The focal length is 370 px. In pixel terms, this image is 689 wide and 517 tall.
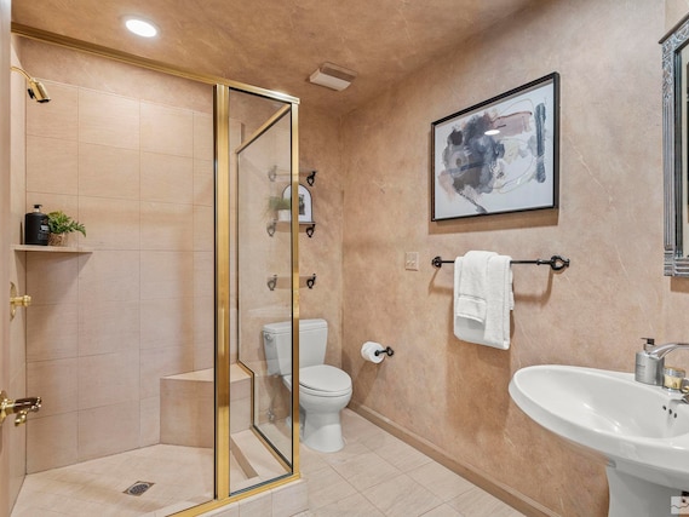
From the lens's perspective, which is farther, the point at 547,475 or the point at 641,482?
the point at 547,475

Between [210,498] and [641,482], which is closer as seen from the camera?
[641,482]

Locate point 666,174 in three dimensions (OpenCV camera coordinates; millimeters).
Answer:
(1136, -294, 1267)

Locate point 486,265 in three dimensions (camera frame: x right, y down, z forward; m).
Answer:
(0.70, 0.04, 1.81)

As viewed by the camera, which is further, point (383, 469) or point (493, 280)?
point (383, 469)

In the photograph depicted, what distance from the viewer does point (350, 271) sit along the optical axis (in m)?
2.98

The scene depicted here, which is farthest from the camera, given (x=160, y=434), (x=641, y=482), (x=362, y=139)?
(x=362, y=139)

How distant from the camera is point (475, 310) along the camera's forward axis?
1838 mm

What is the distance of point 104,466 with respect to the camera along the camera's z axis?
208cm

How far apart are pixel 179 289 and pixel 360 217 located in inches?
53.5

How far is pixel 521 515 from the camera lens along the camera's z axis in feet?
5.63

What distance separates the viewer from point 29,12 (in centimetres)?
185

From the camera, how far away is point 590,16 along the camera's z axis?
1.50 m

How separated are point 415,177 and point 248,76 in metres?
1.29

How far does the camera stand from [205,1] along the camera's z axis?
5.72ft

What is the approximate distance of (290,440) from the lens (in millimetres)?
1849

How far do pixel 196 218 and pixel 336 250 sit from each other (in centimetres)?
110

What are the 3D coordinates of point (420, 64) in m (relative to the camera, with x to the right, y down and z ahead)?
(0.47, -1.19, 2.27)

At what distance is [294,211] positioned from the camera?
1.86m

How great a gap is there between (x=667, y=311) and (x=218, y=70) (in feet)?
8.57

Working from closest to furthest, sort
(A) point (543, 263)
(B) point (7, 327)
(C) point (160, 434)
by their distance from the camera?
1. (B) point (7, 327)
2. (A) point (543, 263)
3. (C) point (160, 434)

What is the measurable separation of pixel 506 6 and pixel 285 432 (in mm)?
2339

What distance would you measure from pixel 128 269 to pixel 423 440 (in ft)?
6.74
